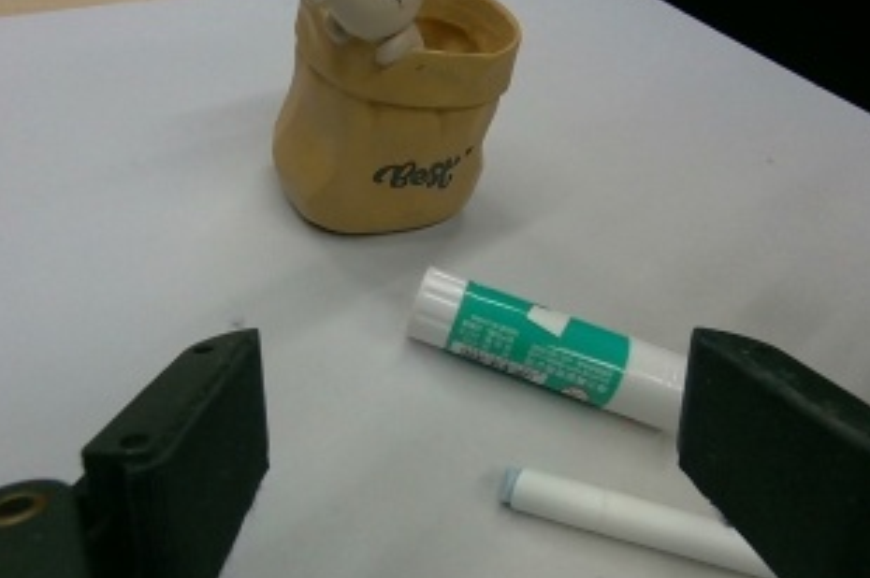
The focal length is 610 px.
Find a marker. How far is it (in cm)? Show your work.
Location: (610, 371)
Opposite edges: (538, 382), (562, 316)
Apparent size = sqrt((562 - 538)**2 + (382 - 316)**2) = 70 px
Actual size ~ 2.3 cm
Distance from the camera = focal length * actual size / apparent size = 610 * 2.3 / 70 = 20.0 cm
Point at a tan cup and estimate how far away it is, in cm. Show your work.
Location: (383, 127)
Opposite edges: (292, 87), (487, 126)
Apparent size = sqrt((487 - 292)**2 + (126 - 87)**2) = 199 px
Actual size ~ 7.2 cm
Distance from the camera = focal length * actual size / apparent size = 610 * 7.2 / 199 = 22.1 cm
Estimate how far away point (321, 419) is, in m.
0.186
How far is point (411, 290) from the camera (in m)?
0.231
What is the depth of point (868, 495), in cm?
6.5
